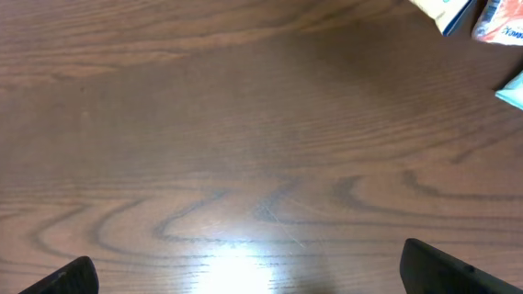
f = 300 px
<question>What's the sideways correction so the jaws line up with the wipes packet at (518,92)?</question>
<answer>Approximately 28.3cm right.</answer>
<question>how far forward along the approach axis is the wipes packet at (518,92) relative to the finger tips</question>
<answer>23.5cm ahead.</answer>
